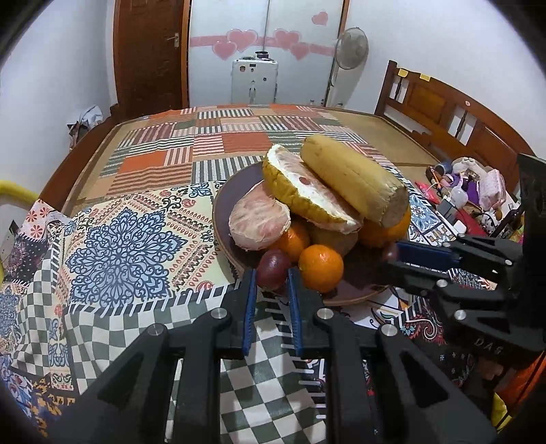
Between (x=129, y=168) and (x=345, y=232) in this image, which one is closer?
(x=345, y=232)

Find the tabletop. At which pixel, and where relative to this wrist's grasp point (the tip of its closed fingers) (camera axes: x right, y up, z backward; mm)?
[143, 218], offset (-144, 37, -71)

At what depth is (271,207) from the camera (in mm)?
147

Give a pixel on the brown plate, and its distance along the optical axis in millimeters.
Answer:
[235, 252], 154 millimeters

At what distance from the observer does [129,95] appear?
1.711 m

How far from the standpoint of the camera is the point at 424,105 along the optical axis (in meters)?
0.975

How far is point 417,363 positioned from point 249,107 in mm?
1240

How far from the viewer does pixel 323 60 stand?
163.8 centimetres

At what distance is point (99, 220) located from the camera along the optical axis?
0.191 m

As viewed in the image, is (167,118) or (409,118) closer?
(167,118)

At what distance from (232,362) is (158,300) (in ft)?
0.252

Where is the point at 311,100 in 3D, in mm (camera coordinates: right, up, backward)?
(399, 1270, -1949)

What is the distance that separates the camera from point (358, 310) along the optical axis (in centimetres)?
14.9

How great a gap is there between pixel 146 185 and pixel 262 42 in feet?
5.828

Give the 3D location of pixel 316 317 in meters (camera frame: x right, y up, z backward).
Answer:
(0.017, -0.038, -0.075)

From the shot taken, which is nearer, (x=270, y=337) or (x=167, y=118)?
(x=270, y=337)

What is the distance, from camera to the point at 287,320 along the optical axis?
142mm

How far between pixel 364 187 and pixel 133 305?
0.196 m

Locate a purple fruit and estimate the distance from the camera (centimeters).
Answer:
(273,267), 11.9 centimeters

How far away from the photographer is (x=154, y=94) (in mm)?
1838
